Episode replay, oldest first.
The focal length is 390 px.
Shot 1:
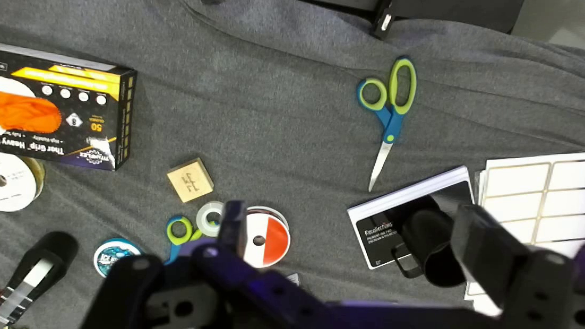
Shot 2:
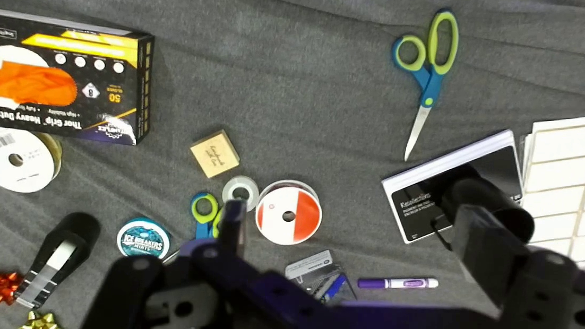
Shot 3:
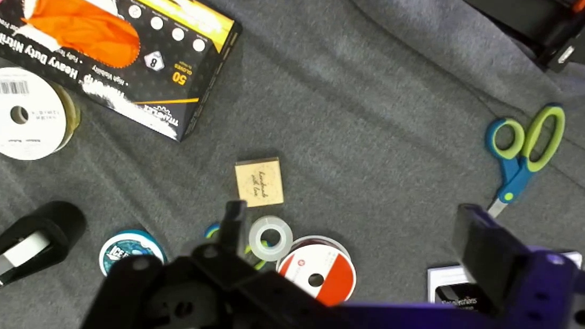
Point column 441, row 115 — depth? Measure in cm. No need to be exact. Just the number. 46
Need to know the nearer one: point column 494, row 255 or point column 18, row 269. point column 494, row 255
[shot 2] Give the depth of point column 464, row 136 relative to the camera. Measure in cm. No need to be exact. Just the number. 57
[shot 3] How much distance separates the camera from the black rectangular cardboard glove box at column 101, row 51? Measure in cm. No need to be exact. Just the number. 36
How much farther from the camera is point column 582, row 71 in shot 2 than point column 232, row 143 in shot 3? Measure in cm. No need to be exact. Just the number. 9
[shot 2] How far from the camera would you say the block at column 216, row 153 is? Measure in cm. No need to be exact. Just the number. 53
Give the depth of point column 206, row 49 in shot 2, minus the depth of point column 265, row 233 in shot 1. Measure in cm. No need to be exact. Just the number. -11
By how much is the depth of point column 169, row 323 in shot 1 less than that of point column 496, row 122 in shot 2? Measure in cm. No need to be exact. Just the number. 46
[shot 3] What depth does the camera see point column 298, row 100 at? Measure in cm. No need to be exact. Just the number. 44
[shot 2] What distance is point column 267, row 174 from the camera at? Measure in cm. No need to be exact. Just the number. 58
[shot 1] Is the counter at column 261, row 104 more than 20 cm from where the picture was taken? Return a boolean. true
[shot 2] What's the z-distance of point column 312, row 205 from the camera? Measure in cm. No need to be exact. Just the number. 57
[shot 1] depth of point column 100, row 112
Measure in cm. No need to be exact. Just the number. 48
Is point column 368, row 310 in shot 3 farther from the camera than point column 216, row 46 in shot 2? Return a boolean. false
